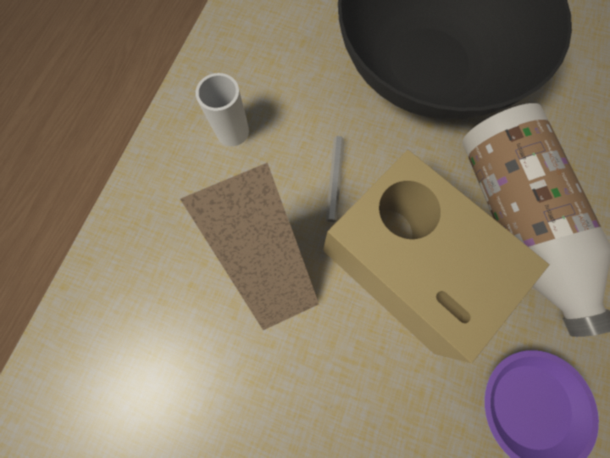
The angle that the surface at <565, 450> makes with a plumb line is 39°.
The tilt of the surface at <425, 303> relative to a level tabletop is 0°.
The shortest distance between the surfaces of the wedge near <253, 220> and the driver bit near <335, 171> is 3.7 cm.
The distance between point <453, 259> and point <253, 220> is 13.8 cm.
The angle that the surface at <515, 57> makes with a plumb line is 44°.
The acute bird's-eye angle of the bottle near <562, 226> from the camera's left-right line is 75°.
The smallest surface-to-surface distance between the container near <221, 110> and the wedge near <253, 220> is 8.8 cm.
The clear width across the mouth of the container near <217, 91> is 3.0 cm.
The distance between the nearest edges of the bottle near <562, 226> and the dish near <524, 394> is 2.0 cm.
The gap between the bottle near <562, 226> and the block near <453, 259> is 0.4 cm.
